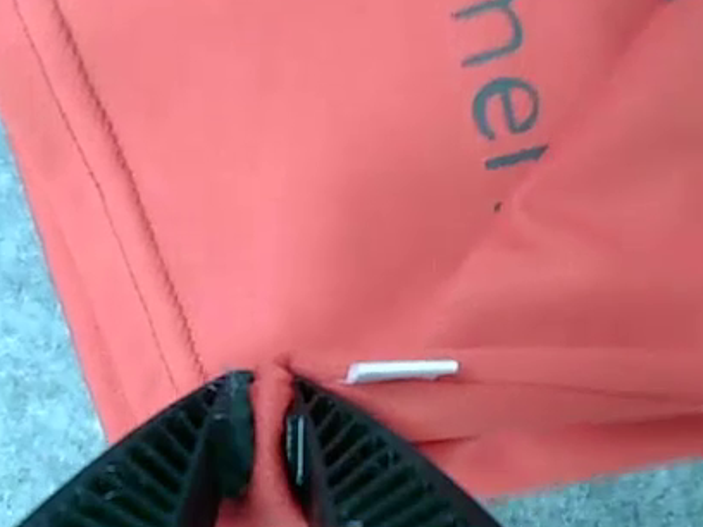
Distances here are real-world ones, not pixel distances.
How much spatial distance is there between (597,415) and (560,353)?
1.7 cm

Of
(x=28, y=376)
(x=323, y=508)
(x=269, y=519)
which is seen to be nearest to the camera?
(x=323, y=508)

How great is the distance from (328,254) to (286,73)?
1.32 inches

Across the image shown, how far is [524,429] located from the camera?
0.510 feet

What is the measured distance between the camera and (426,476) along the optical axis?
10.3 centimetres

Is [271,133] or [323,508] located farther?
[271,133]

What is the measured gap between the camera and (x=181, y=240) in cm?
14.5

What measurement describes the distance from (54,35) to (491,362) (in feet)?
0.33

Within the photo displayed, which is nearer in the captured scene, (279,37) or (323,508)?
(323,508)

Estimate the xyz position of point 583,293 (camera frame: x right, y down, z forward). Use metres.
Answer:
(0.041, 0.005, 0.143)

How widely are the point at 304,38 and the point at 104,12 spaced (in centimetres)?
3.6

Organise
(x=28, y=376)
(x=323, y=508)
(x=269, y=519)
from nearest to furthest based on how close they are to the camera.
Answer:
1. (x=323, y=508)
2. (x=269, y=519)
3. (x=28, y=376)

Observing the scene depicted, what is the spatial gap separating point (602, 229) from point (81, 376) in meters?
0.11

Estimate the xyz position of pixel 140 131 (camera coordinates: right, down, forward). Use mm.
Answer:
(-38, -24, 140)

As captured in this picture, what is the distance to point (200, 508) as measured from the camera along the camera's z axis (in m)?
0.11

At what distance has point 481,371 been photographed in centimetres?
14.5

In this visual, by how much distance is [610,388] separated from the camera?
14.9cm

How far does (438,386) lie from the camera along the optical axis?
0.14 metres

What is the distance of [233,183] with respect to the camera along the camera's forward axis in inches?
5.63

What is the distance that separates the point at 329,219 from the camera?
5.69 inches

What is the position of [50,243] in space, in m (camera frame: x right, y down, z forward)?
(-0.059, -0.004, 0.151)

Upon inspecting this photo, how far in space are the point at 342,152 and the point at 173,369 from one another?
5.3 centimetres
